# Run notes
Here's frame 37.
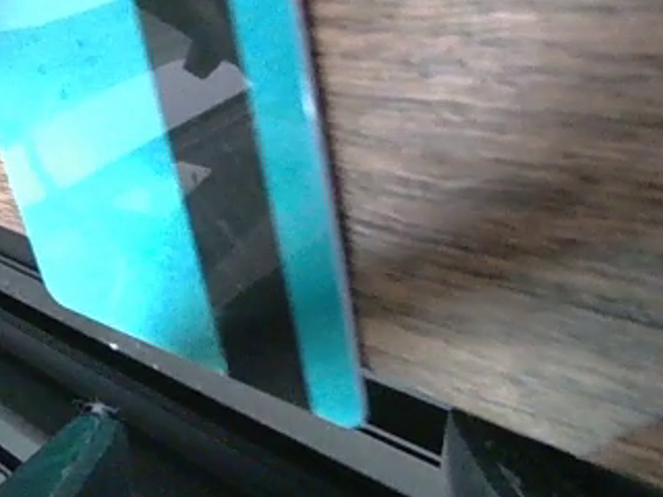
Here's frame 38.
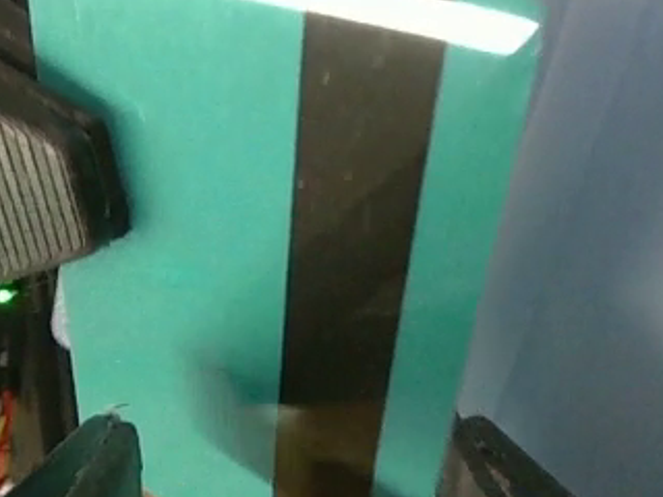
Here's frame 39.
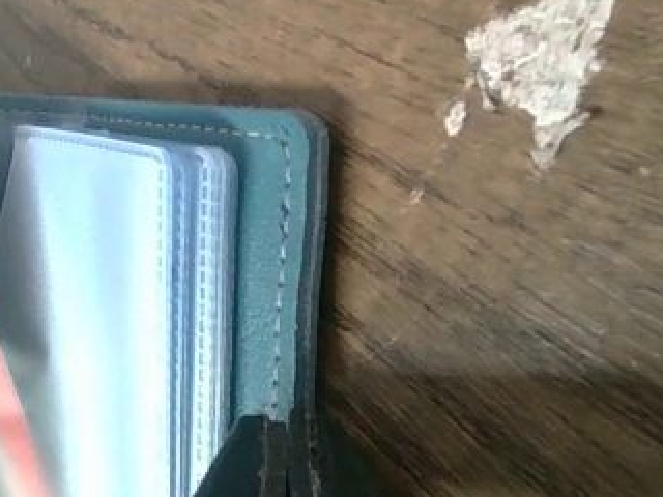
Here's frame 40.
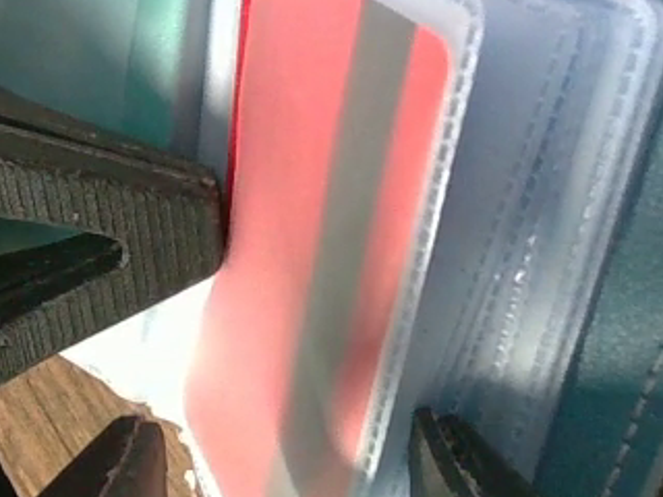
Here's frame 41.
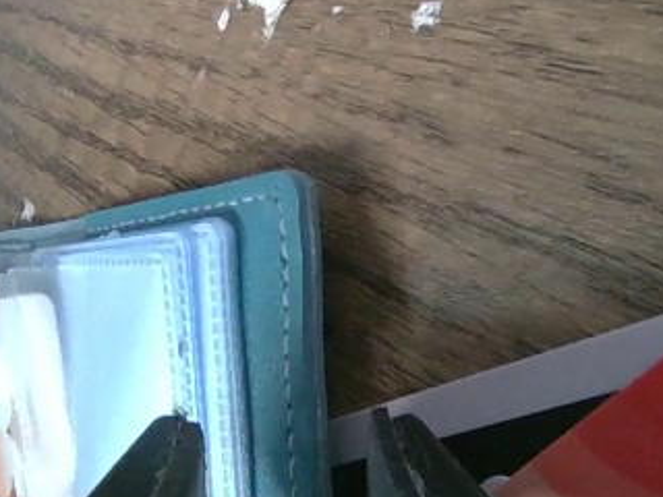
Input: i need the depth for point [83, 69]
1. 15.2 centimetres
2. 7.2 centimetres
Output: 1
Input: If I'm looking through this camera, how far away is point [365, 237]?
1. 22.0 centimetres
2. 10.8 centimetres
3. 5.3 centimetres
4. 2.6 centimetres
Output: 2
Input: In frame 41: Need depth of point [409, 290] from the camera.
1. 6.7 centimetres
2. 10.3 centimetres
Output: 2
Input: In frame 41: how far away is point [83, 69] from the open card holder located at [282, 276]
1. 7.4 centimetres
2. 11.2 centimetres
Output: 1
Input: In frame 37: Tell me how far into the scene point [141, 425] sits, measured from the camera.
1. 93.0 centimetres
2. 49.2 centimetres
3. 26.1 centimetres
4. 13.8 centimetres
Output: 4
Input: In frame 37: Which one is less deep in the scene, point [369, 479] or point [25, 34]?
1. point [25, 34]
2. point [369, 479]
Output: 1
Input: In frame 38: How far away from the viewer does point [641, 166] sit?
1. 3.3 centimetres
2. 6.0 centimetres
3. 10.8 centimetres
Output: 3
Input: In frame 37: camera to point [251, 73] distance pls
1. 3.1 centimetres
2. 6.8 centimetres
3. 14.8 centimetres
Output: 2
